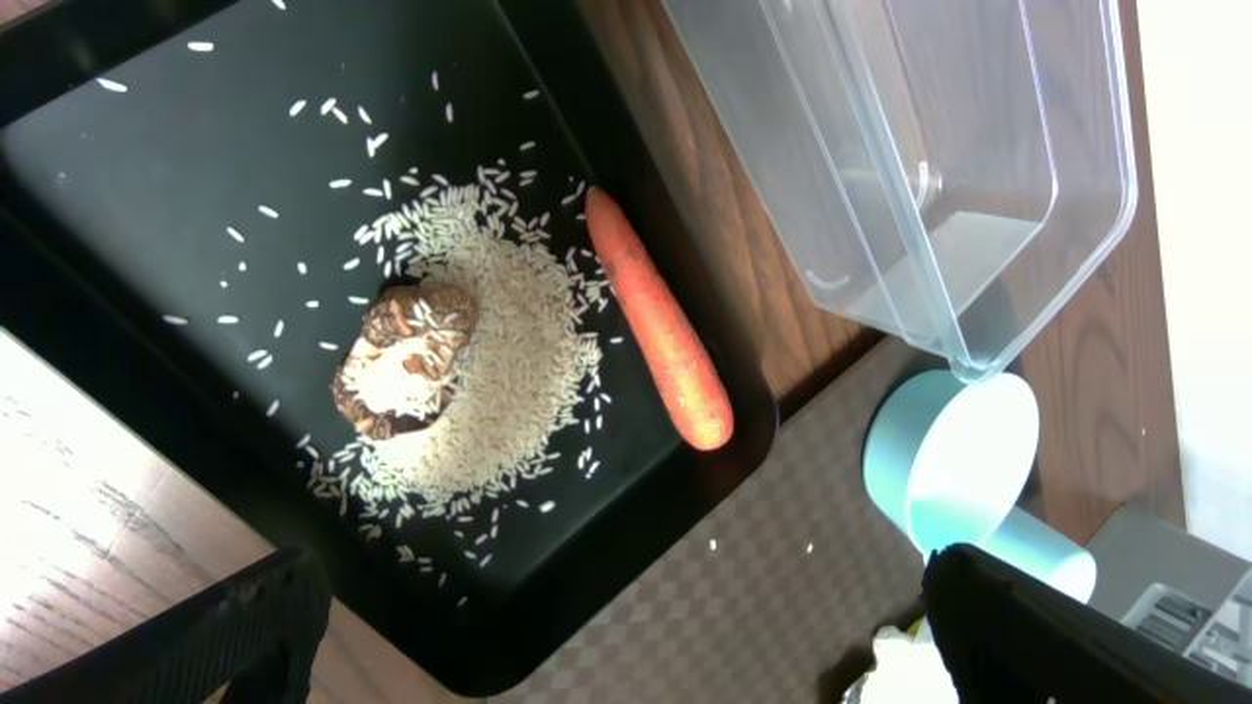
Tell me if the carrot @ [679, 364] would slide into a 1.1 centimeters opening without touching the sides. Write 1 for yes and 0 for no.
0
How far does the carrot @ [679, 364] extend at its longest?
It's about 13.2 centimeters long.
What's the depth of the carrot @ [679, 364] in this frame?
About 28.7 centimeters from the camera.
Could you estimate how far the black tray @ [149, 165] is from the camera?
19.8 centimeters from the camera.
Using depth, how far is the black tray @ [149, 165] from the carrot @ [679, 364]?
Roughly 20.5 centimeters in a straight line.
